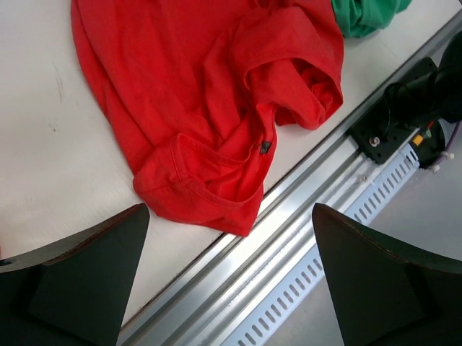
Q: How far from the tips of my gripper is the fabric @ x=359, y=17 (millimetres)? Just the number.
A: 344
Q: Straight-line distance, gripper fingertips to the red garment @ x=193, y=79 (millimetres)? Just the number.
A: 226
